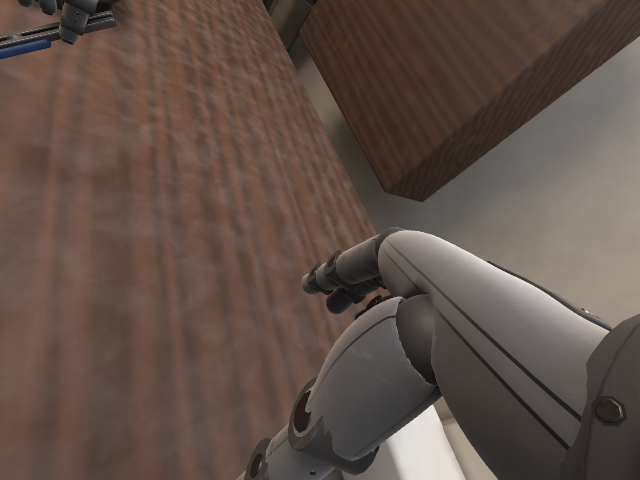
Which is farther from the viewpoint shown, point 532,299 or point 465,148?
point 465,148

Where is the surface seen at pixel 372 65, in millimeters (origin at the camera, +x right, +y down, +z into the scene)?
(188, -624, 1099)

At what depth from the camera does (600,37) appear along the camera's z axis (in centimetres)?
73.4

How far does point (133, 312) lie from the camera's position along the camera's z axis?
0.373 meters

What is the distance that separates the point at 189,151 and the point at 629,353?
0.637 metres

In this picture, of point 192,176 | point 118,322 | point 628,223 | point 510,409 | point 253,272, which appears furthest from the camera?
point 628,223

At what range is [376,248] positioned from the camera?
13.9cm

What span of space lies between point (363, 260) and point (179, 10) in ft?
3.445

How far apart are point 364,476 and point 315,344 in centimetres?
89.6

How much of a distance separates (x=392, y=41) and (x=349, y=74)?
0.641 feet

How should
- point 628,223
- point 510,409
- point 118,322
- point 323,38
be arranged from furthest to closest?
point 323,38 > point 628,223 > point 118,322 > point 510,409

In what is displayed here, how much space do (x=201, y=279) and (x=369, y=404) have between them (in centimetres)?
41.3

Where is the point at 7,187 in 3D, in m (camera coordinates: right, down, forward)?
(-0.370, -0.062, 0.364)

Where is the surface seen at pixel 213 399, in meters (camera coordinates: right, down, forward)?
(-0.130, 0.194, 0.374)

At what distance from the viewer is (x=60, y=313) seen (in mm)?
329

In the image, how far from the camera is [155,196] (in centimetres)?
48.1

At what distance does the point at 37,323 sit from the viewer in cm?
31.4

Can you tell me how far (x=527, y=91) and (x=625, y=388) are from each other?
40.01 inches

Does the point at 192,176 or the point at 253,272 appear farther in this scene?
the point at 192,176

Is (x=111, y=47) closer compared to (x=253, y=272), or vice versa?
(x=253, y=272)

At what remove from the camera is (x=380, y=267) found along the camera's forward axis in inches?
4.69

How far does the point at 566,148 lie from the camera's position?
1041 millimetres

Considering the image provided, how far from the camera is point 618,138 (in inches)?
37.34
